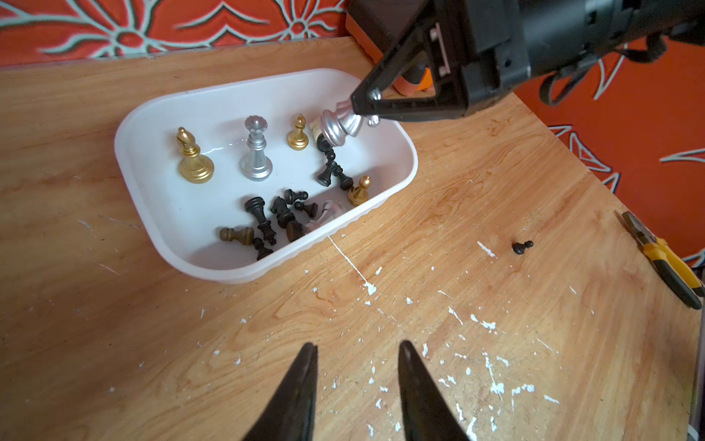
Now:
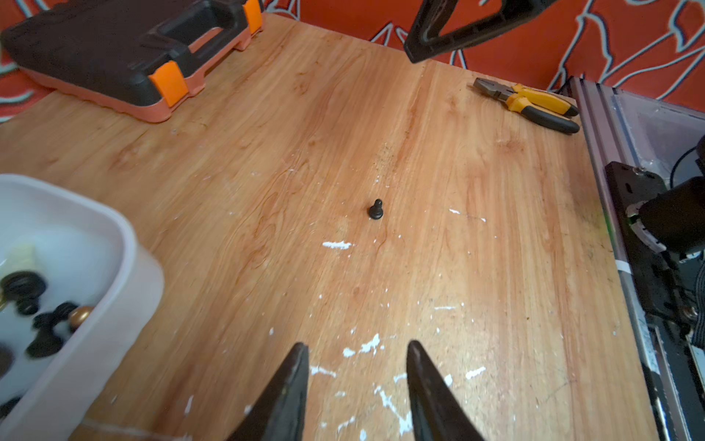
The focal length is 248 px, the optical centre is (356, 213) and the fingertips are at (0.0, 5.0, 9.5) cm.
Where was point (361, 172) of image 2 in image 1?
[516, 216]
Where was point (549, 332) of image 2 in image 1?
[614, 421]
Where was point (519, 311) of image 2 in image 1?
[596, 390]
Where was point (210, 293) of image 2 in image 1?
[404, 219]
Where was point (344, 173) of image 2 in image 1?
[504, 207]
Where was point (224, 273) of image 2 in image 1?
[415, 214]
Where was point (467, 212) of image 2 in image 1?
[582, 298]
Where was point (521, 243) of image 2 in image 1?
[615, 349]
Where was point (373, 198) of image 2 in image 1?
[519, 238]
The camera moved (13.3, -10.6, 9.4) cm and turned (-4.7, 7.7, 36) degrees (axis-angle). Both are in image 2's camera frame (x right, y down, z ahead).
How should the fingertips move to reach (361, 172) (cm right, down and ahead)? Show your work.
Same point in image 1: (516, 216)
Lens distortion: small
Corrected for the turn = (516, 216) rotated by (4.7, -7.7, -36) degrees = (444, 117)
Shift in x = 444 − 361 = 83 px
Pixels from centre = 444 − 356 = 88 px
Depth = (focal length × move right − pixels from centre × move ahead) / shift = (248 × 13.3 − 88 × 9.4) / 83 = (3298.4 − 827.2) / 83 = 2471.2 / 83 = 29.8 cm
Right of the camera ≈ 0.7 cm
Down from the camera ≈ -4.5 cm
From the fingertips = (right, down, depth) − fingertips = (0.7, -4.5, 29.8) − (0.0, 5.0, 9.5) = (0.7, -9.5, 20.3) cm
Between the fingers? no
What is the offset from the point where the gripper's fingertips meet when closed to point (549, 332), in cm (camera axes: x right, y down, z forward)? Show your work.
Same point in image 1: (614, 421)
Lens distortion: small
Corrected for the turn = (614, 421) rotated by (4.7, -7.7, -36) degrees = (600, 218)
Shift in y = 218 − 332 = -114 px
Pixels from centre = 218 − 213 = 5 px
Depth = (focal length × move down − pixels from centre × move ahead) / shift = (248 × (-10.6) − 5 × 9.4) / (-114) = (-2628.8 − 47) / (-114) = -2675.8 / (-114) = 23.5 cm
Right of the camera ≈ 18.3 cm
Down from the camera ≈ 10.6 cm
From the fingertips = (right, down, depth) − fingertips = (18.3, 10.6, 23.5) − (0.0, 5.0, 9.5) = (18.3, 5.6, 14.0) cm
Between the fingers? no
